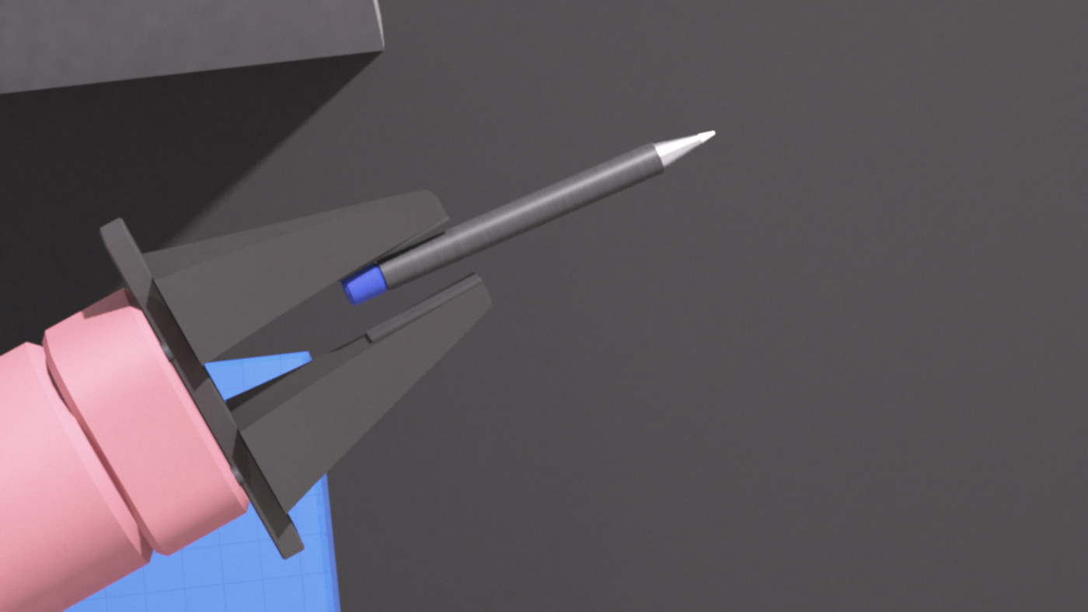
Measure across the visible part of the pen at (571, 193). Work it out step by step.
Physical span ≈ 9.7 cm
Edges: (344, 292), (714, 132)
Span in the image = √((714 − 344)² + (292 − 132)²) = 403 px
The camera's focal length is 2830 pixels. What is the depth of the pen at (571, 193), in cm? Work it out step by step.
Depth = focal length × physical span / span in the image = 2830 × 9.7 / 403 = 68.1 cm
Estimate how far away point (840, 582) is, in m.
1.584
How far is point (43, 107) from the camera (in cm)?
163.8
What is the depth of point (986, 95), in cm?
163.6
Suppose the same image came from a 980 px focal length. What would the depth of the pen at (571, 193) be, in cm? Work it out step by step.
Depth = focal length × physical span / span in the image = 980 × 9.7 / 403 = 23.6 cm
